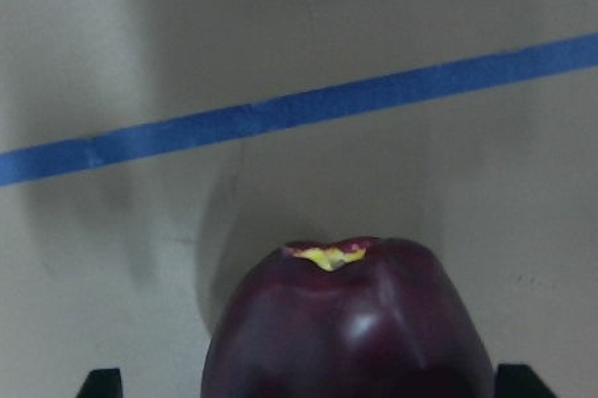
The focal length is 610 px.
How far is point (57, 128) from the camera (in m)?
0.172
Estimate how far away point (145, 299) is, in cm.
19.2
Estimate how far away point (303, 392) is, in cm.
15.0
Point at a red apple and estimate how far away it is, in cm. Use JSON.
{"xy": [349, 368], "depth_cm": 14.8}
